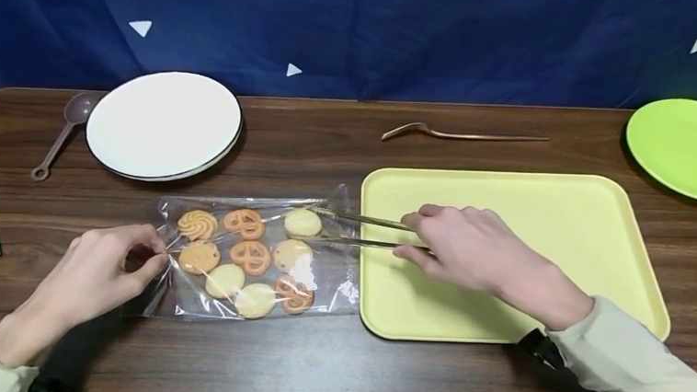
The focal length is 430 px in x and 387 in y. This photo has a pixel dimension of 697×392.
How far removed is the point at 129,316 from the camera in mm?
415

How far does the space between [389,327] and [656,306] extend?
0.273m

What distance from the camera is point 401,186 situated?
491 mm

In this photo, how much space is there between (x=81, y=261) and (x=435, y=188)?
0.352 metres

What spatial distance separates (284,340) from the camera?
41.5cm

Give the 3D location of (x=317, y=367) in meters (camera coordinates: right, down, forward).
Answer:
(-0.029, 0.181, 0.399)

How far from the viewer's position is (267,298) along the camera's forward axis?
43.2cm

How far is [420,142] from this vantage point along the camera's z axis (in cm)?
56.2

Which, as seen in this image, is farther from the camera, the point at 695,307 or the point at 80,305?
the point at 695,307

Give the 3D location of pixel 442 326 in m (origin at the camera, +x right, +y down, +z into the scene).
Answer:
(0.096, 0.146, 0.427)

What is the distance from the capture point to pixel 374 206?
19.24 inches

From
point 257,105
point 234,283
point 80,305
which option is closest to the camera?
point 80,305

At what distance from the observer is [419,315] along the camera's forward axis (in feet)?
1.421

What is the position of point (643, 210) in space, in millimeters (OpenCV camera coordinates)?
(350, 20, 519)

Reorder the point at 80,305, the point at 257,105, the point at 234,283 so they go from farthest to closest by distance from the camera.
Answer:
the point at 257,105, the point at 234,283, the point at 80,305

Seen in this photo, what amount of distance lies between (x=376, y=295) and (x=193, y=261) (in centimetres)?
19.7

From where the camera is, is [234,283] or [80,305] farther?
[234,283]

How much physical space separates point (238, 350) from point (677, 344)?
442 mm

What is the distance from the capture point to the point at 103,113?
521 millimetres

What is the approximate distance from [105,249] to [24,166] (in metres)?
0.273

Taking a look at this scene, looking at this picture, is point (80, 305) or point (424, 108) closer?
point (80, 305)

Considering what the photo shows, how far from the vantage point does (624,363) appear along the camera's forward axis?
28.2 centimetres

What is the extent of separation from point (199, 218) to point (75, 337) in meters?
0.174
